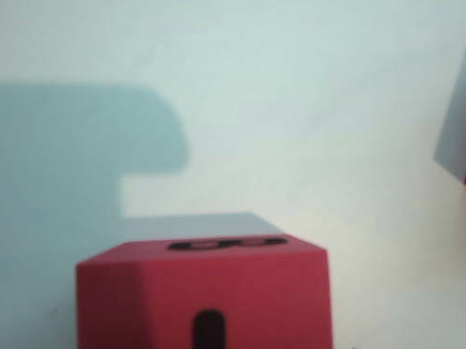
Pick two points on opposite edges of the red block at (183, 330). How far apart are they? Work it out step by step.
Physical size ≈ 4.9 cm
Endpoints: (79, 333), (331, 326)
Apparent size = √((331 - 79)² + (333 - 326)²) = 252 px
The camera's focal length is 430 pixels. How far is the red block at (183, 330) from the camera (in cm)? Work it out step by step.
Depth = focal length × physical size / apparent size = 430 × 4.9 / 252 = 8.4 cm
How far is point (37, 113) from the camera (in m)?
0.132
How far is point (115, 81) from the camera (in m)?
0.134
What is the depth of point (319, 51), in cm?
14.2
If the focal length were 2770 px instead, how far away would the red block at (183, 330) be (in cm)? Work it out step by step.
Depth = focal length × physical size / apparent size = 2770 × 4.9 / 252 = 53.9 cm
